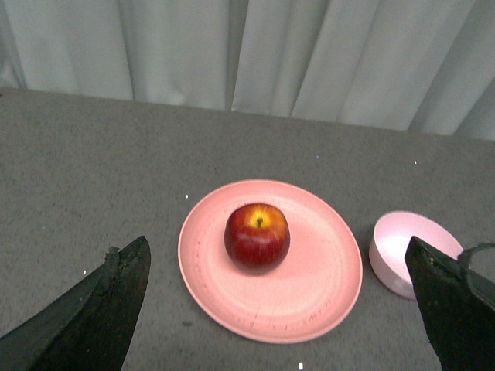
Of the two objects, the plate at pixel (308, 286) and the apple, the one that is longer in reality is the plate.
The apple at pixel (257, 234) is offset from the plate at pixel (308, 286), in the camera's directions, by 65 millimetres left, 70 millimetres up and 42 millimetres back.
